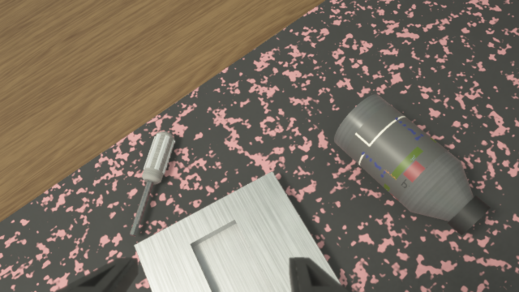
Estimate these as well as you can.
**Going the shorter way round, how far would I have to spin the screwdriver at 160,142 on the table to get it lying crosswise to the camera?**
79°

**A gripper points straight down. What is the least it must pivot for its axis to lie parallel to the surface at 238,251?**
90°

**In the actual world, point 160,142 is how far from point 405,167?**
0.215 m

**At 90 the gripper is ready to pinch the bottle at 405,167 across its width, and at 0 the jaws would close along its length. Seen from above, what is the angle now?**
50°

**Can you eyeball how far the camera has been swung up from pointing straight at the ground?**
28°

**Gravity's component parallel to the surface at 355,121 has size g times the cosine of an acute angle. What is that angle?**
60°

